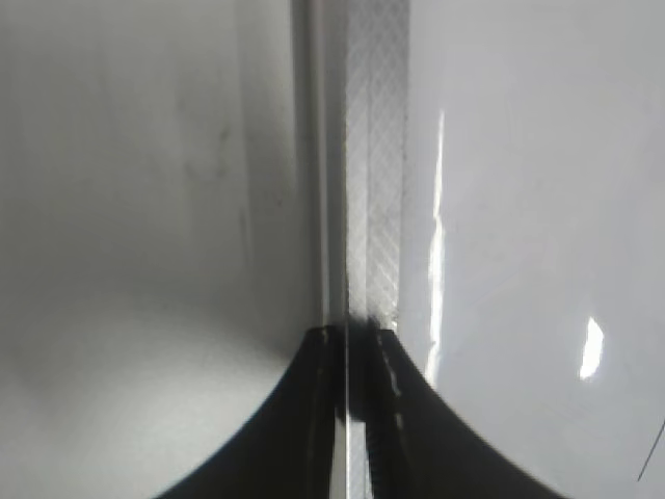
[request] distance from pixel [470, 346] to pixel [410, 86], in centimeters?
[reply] approximately 7 centimeters
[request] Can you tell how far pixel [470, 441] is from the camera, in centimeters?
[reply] approximately 8 centimeters
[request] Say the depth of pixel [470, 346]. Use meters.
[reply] approximately 0.15 meters
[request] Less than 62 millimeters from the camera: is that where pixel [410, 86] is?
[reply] no
